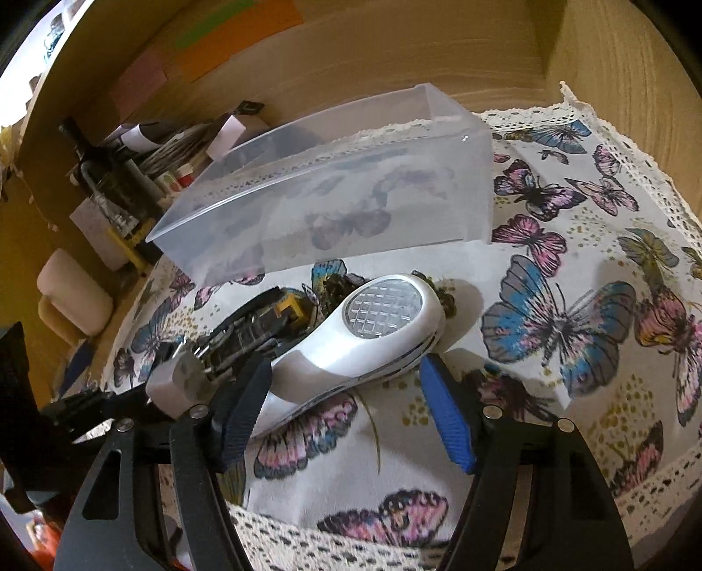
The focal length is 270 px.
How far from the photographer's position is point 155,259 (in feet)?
1.09

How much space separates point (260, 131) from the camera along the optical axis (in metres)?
0.33

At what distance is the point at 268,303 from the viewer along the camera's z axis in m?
0.18

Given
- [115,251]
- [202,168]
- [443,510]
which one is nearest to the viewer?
[443,510]

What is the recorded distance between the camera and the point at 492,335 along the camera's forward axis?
118mm

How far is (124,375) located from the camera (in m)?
0.19

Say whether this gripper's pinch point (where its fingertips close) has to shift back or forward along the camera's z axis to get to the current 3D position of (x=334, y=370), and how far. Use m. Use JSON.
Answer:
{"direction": "back", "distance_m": 0.025}

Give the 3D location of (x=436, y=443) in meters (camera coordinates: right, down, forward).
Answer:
(0.039, 0.064, 0.096)

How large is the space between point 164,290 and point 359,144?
11.18 inches

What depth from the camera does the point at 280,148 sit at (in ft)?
0.91

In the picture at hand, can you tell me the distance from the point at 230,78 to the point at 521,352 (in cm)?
46.3

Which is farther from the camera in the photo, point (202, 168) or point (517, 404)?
point (202, 168)

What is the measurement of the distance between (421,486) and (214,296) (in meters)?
0.21

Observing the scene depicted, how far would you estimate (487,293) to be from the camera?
5.24 inches

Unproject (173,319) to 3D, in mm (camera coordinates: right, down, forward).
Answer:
(-163, 26, 222)

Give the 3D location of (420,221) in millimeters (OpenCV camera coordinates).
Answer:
(45, -42, 154)

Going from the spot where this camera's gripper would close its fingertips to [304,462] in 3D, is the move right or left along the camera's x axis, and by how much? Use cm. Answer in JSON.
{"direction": "left", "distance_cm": 2.0}

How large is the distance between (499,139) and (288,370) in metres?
0.30

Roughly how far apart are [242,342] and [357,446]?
95mm

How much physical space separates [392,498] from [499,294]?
0.11 m

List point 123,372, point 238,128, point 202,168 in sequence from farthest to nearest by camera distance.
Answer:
point 202,168, point 238,128, point 123,372

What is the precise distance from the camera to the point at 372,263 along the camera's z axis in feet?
0.57

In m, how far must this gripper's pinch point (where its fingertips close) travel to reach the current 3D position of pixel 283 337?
0.05

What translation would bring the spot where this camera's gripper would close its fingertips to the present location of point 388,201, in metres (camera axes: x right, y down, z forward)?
(0.023, -0.087, 0.016)

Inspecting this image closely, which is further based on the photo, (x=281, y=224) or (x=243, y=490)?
(x=281, y=224)

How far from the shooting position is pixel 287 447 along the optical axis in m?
0.12

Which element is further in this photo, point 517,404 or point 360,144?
point 360,144
